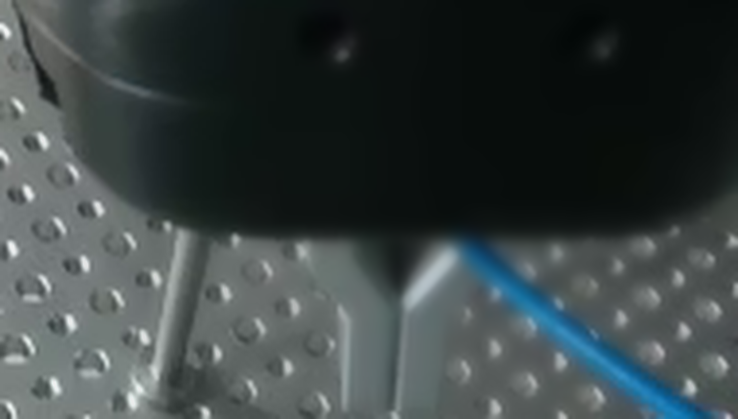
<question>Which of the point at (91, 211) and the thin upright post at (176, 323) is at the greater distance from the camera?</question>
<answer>the point at (91, 211)</answer>
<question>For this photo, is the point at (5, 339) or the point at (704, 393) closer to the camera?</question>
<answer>the point at (5, 339)</answer>
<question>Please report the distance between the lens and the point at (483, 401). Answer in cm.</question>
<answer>33 centimeters</answer>
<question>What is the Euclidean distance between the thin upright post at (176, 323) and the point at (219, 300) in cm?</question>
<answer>5 centimeters</answer>
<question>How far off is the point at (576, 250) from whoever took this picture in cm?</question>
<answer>37 centimeters</answer>
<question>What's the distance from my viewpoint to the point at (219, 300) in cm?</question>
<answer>33 centimeters</answer>
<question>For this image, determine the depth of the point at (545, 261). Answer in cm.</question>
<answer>37 centimeters</answer>
